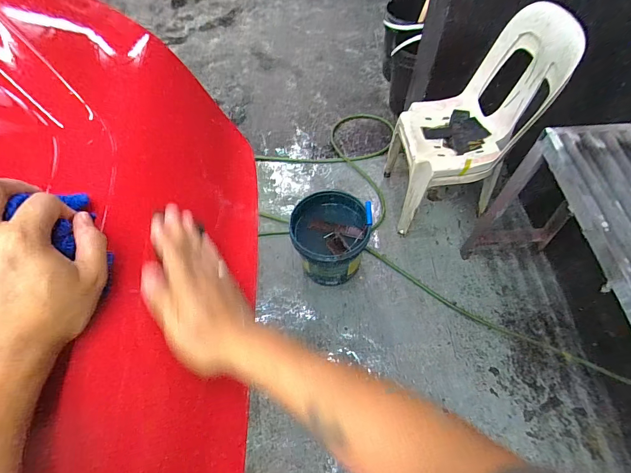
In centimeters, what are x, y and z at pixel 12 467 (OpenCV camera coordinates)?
(-18.7, 14.3, 21.3)

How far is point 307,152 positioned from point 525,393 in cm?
161.2

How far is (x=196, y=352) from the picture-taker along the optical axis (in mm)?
333

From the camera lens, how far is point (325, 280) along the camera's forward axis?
1.55 metres

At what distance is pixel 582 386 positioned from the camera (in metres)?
1.28

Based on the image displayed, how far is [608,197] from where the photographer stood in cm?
94.8

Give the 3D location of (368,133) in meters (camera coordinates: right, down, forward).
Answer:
(0.328, -0.634, 2.196)

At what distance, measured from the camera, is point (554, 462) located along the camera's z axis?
3.815ft

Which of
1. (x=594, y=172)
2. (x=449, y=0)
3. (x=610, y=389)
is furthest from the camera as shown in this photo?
(x=449, y=0)

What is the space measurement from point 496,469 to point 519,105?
4.960ft

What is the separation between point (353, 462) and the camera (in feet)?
0.97

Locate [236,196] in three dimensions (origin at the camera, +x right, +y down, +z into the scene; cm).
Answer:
(-11.8, -6.0, 53.3)

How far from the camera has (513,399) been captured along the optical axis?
1291 millimetres

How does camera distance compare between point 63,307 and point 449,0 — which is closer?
point 63,307

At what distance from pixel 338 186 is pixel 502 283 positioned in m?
0.95

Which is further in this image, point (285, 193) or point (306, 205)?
point (285, 193)

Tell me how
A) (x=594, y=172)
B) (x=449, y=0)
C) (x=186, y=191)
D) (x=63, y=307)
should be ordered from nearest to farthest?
(x=63, y=307) < (x=186, y=191) < (x=594, y=172) < (x=449, y=0)

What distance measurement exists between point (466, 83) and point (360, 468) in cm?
165.5

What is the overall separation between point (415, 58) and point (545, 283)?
1.31 metres

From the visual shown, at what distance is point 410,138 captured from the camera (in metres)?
1.49

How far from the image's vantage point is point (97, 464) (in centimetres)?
28.1

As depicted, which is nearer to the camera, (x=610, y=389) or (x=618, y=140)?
(x=618, y=140)

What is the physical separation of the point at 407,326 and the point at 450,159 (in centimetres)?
71.0
